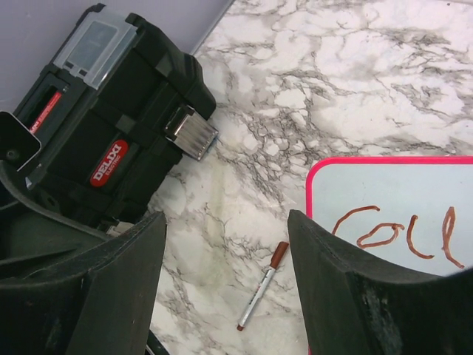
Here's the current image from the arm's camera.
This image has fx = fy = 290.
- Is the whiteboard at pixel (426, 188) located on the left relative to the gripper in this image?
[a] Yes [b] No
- [b] No
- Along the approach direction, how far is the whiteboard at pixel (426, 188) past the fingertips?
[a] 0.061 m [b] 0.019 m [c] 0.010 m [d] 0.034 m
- [a] 0.061 m
